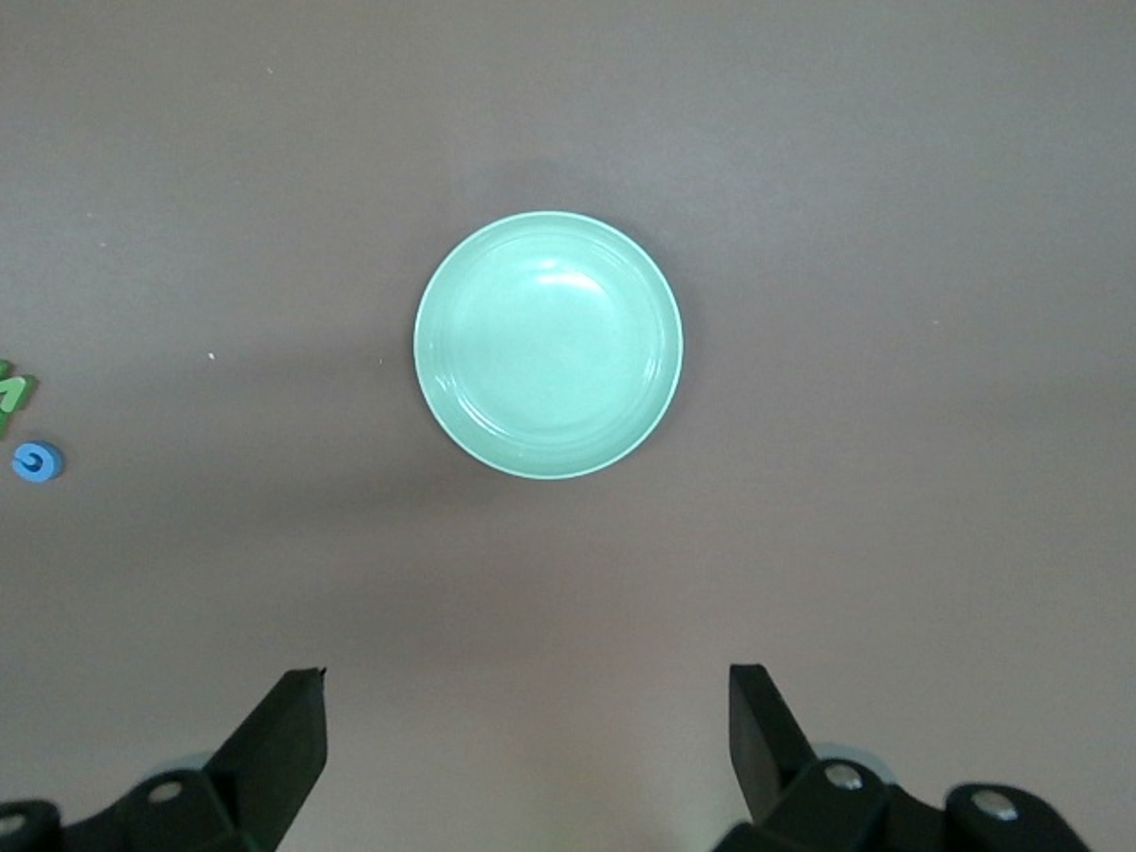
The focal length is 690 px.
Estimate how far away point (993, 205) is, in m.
0.511
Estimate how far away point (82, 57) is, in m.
0.478
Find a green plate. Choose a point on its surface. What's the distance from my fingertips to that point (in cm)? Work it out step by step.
Where the fingertips would meet: pixel (527, 678), depth ~ 16.4 cm
Green plate: pixel (551, 327), depth ~ 52.6 cm
Ahead = object depth - fingertip depth = 52.6 - 16.4 = 36.2 cm
Right of the fingertips ~ -0.5 cm
Down from the fingertips ~ -13.7 cm
Distance = sqrt(ahead**2 + right**2 + down**2) = sqrt(36.2**2 + (-0.5)**2 + (-13.7)**2) = 38.7 cm
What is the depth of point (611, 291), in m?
0.520
